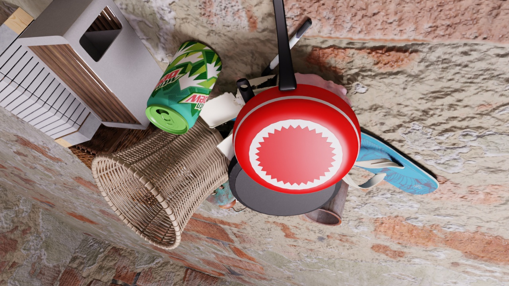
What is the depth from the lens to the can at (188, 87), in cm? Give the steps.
Edge pixels: (205, 44), (162, 130)
True size across the view ≈ 16.2 cm
Apparent size = √((205 - 162)² + (130 - 44)²) = 96 px
Focal length ≈ 360 px
Distance = focal length · true size / apparent size = 360 · 16.2 / 96 = 60.8 cm
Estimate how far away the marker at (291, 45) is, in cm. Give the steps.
Edge pixels: (311, 19), (263, 76)
True size across the view ≈ 11.5 cm
Apparent size = √((311 - 263)² + (76 - 19)²) = 75 px
Distance = focal length · true size / apparent size = 360 · 11.5 / 75 = 55.2 cm
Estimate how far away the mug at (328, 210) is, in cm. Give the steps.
Edge pixels: (309, 219), (348, 184)
True size across the view ≈ 12.1 cm
Apparent size = √((348 - 309)² + (219 - 184)²) = 52 px
Distance = focal length · true size / apparent size = 360 · 12.1 / 52 = 83.8 cm
